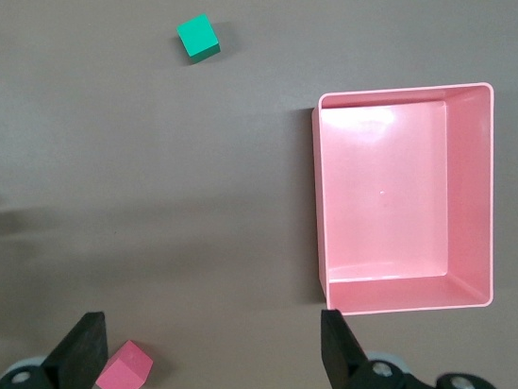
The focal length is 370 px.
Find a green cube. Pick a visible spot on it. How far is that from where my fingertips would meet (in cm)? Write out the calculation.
Where the fingertips would meet: at (214, 315), depth: about 16.4 cm
Green cube: at (199, 39), depth: about 54.9 cm
Forward = object depth - fingertip depth = 54.9 - 16.4 = 38.5 cm
Right of the fingertips: about -4.7 cm
Down from the fingertips: about -27.6 cm
Straight-line distance = sqrt(forward^2 + right^2 + down^2) = sqrt(38.5^2 + (-4.7)^2 + (-27.6)^2) = 47.6 cm
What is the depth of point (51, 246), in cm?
63.2
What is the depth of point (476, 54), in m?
0.590
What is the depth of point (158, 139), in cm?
61.3
